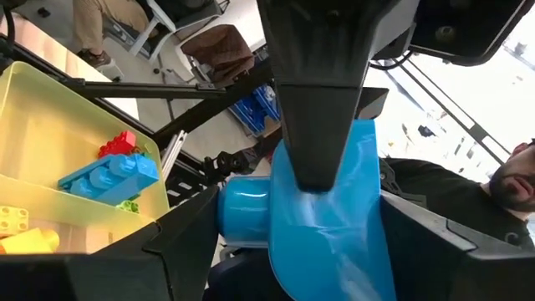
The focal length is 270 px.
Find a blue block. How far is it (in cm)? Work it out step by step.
Position in the image: (114, 178)
Endpoints: (99, 160), (120, 202)
Size in the image = √((120 - 99)² + (202 - 160)²) = 47 px
True size ≈ 6.3 cm
Depth = focal length · true size / size in the image = 270 · 6.3 / 47 = 36.2 cm
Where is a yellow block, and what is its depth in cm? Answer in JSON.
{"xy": [36, 242], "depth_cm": 28.4}
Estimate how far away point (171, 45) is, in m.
3.713
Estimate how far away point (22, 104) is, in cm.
39.1
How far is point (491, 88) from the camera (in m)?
2.410
